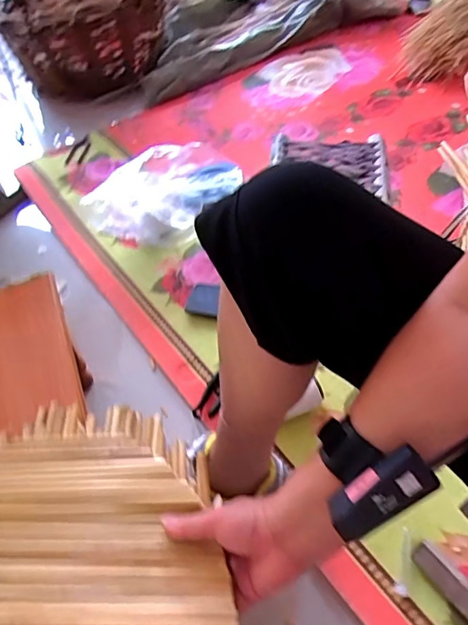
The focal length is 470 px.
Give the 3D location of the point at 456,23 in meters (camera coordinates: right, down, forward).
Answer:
(0.625, -0.810, 1.329)

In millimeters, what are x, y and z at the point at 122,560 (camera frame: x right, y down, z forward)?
(-97, 215, 412)

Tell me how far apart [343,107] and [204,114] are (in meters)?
0.383

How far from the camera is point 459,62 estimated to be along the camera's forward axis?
132.0cm

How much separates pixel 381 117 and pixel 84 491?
1188mm

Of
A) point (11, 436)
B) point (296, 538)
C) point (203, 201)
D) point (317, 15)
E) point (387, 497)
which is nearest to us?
point (387, 497)

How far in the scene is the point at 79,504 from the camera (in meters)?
0.442

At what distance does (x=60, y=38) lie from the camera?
3.975ft

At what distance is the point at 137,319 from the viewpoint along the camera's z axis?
2.912 ft

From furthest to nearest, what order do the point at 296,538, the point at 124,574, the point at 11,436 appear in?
the point at 11,436, the point at 124,574, the point at 296,538

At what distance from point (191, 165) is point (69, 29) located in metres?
0.489

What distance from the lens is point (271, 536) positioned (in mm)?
373

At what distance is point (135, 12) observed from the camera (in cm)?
126.6

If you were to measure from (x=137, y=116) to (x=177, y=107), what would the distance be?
114 millimetres

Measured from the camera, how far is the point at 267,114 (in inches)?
50.94

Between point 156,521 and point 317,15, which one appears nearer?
point 156,521

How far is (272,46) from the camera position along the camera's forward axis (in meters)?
1.492

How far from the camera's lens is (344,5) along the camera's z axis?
164.9 centimetres

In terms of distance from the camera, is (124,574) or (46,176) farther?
(46,176)

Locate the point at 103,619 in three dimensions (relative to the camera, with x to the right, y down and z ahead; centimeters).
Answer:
(-10.6, 24.9, 38.4)

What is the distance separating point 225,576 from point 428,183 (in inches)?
38.88

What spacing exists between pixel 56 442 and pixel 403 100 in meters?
1.256

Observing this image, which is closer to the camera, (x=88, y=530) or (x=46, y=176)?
(x=88, y=530)
